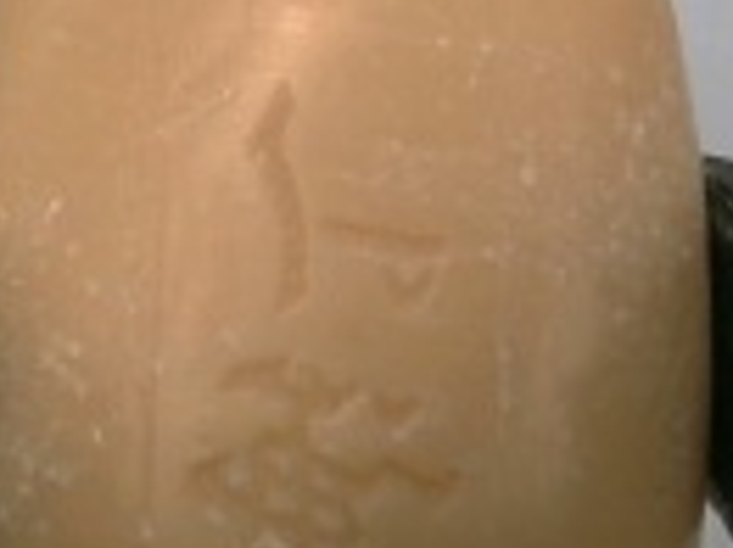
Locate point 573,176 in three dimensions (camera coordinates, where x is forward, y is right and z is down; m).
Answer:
(0.089, 0.015, -0.007)

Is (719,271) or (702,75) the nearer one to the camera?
(719,271)

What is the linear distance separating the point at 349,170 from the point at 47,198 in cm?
2.2

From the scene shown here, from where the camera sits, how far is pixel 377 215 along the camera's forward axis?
8.3 cm

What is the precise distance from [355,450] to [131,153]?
0.026m

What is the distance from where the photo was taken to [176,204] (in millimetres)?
82

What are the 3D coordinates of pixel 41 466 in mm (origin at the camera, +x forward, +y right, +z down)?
(82, -23, 13)

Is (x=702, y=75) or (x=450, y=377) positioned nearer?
(x=450, y=377)

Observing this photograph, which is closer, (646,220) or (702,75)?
(646,220)

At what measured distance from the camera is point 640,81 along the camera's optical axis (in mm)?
96

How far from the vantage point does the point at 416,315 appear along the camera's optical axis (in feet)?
0.271

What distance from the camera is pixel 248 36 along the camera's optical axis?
0.085 meters

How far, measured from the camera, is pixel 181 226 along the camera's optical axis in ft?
0.268

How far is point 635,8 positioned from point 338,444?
4.3 cm

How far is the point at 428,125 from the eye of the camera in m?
0.085

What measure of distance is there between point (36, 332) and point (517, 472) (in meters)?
0.035

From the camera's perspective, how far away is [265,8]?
3.36 inches

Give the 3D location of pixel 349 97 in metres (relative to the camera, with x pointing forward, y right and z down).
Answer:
(0.084, -0.001, -0.012)

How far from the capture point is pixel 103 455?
0.081 meters

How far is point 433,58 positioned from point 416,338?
0.066 ft

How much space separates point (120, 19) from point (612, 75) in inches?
1.46
